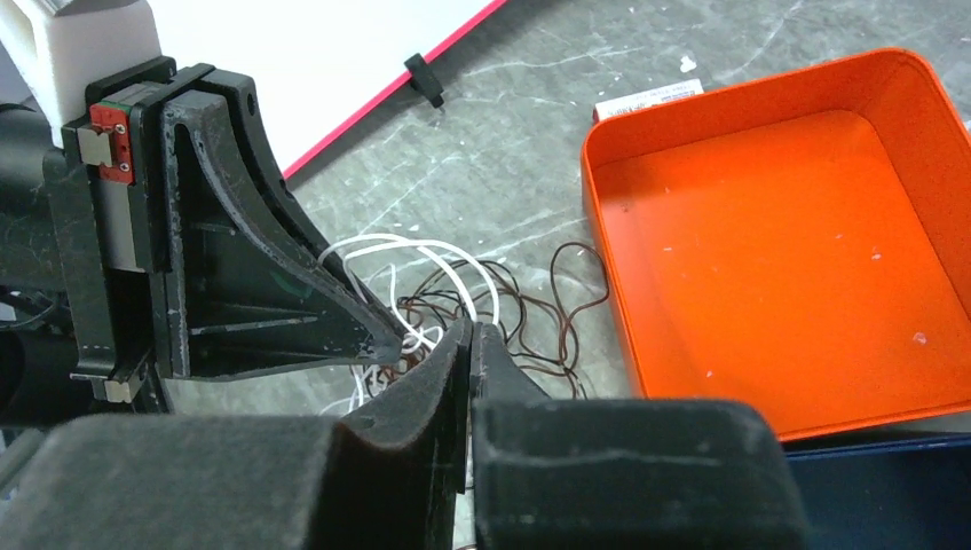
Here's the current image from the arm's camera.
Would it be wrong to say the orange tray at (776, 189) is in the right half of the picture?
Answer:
no
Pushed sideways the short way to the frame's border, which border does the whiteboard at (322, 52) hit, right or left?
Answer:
left
